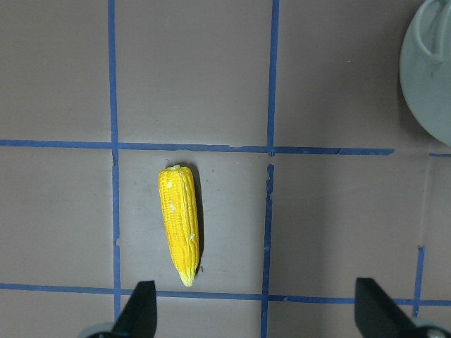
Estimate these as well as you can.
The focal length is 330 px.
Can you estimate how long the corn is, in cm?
18
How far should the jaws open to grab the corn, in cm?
5
